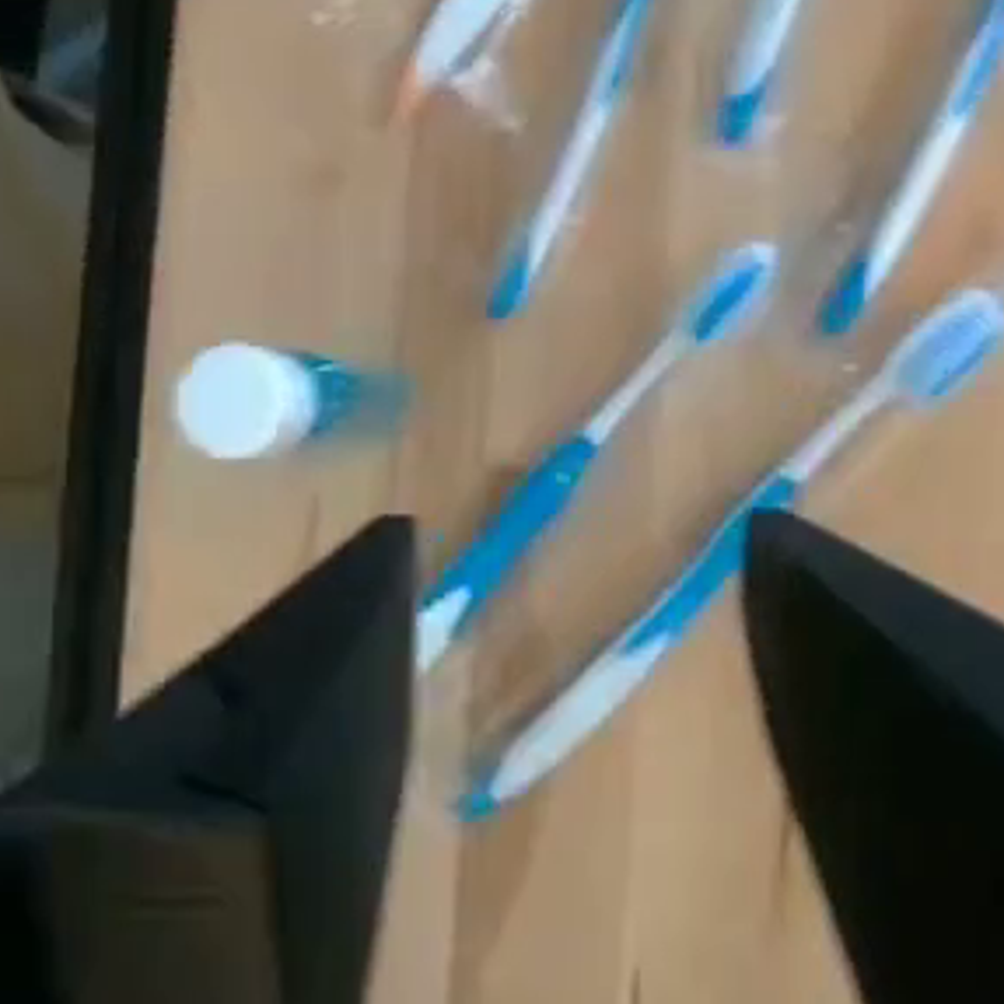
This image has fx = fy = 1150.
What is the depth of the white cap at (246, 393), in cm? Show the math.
True span ≈ 2.2 cm
Edges: (246, 344), (246, 456)
Apparent span = 456 - 344 = 112 px
Distance from the camera = focal length × true span / apparent span = 1150 × 2.2 / 112 = 22.6 cm
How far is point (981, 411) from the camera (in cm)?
28.2
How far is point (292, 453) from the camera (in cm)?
30.9
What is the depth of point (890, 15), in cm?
28.9
